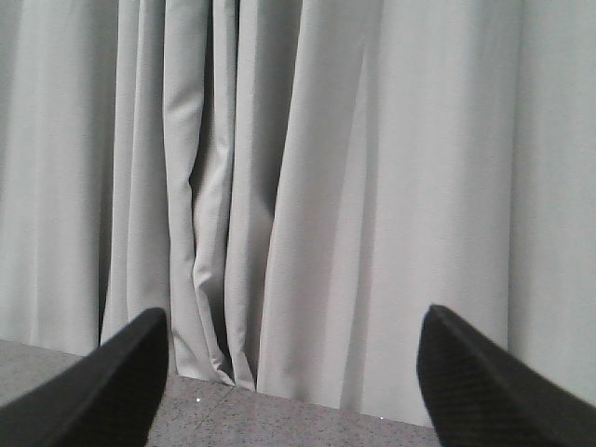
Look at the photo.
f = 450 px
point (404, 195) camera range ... 54.9cm.
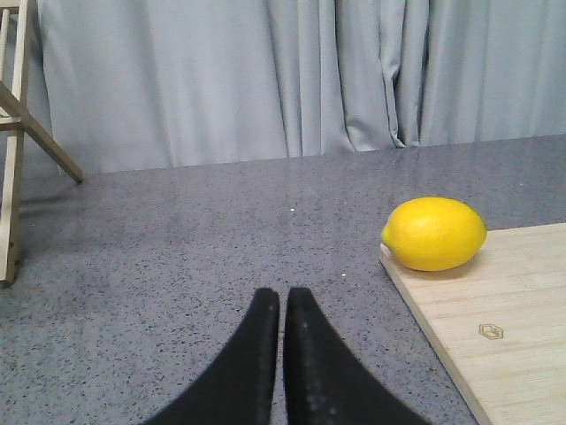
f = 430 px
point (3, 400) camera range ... 31.5cm.
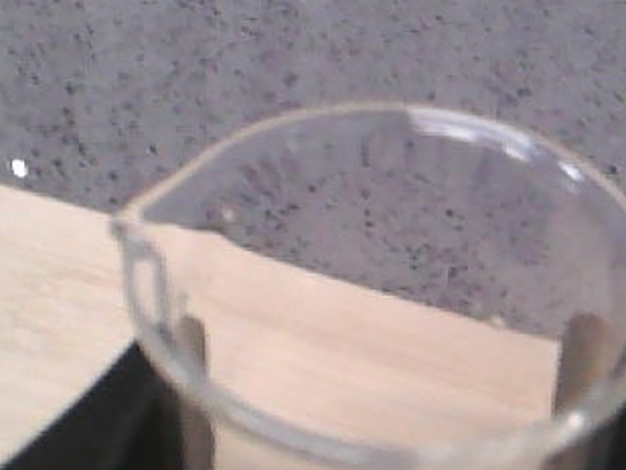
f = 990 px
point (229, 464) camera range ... 8.6cm.
